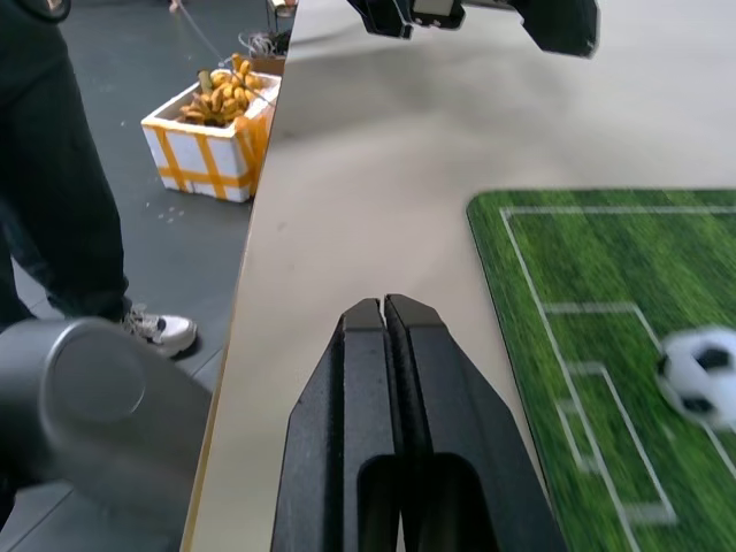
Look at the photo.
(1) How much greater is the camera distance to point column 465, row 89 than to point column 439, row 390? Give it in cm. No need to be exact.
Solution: 17
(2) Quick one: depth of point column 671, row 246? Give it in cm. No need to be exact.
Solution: 15
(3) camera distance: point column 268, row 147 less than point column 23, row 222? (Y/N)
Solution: Y.
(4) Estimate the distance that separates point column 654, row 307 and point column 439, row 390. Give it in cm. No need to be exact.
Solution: 10
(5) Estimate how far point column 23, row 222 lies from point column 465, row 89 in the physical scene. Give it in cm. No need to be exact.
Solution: 84
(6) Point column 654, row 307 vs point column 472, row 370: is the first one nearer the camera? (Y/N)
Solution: N.
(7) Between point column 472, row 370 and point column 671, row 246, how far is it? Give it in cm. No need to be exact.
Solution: 12
